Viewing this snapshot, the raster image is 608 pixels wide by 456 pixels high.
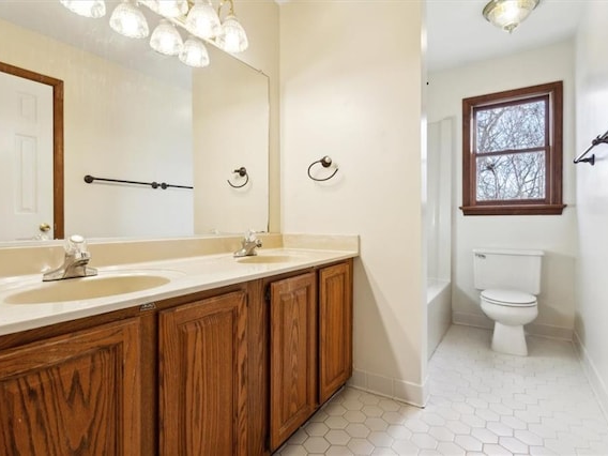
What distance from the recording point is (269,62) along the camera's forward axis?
209cm

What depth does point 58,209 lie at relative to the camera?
44.2 inches

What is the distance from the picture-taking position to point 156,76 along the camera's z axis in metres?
1.44

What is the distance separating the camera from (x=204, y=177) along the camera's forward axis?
1681mm

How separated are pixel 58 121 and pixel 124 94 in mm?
297

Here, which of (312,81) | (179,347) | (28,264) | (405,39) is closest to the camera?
(179,347)

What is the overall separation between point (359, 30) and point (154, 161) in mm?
1410

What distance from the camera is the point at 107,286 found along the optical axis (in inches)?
42.8

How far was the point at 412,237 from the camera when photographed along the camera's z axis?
170 cm

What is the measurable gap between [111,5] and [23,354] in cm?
137

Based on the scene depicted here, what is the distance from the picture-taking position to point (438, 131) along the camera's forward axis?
312cm

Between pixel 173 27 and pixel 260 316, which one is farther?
pixel 173 27

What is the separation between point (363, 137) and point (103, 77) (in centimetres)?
131

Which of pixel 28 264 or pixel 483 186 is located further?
pixel 483 186

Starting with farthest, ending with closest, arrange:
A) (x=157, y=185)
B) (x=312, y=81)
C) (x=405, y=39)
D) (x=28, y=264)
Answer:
(x=312, y=81) > (x=405, y=39) > (x=157, y=185) > (x=28, y=264)

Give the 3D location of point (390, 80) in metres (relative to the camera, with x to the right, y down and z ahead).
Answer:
(0.48, -0.83, 1.76)

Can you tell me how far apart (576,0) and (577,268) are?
6.23 ft

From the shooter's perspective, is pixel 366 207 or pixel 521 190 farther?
pixel 521 190

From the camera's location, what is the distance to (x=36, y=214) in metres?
1.07

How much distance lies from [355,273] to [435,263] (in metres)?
1.65

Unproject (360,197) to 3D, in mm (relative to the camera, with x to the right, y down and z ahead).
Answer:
(333, -181, 1857)

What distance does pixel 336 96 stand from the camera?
6.36 feet

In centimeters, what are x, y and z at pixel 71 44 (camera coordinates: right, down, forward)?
(-88, -69, 115)
